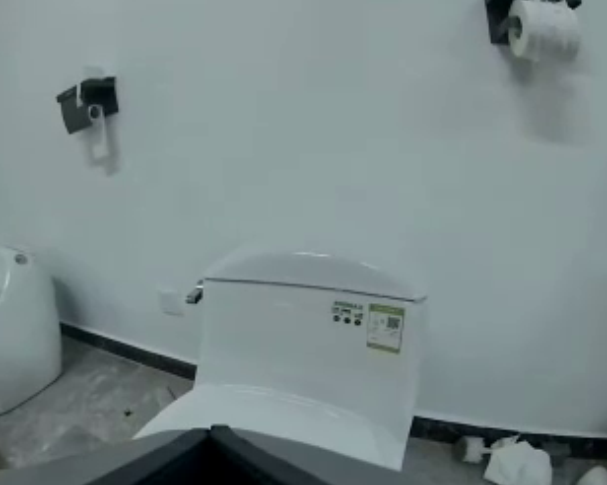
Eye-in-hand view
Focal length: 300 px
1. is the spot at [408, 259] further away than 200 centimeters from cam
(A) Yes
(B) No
(B)
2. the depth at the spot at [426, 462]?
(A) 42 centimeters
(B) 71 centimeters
(B)
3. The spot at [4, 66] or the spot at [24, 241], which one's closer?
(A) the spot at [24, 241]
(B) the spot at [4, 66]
(B)
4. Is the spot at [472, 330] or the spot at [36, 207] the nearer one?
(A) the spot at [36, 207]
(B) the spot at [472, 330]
(B)
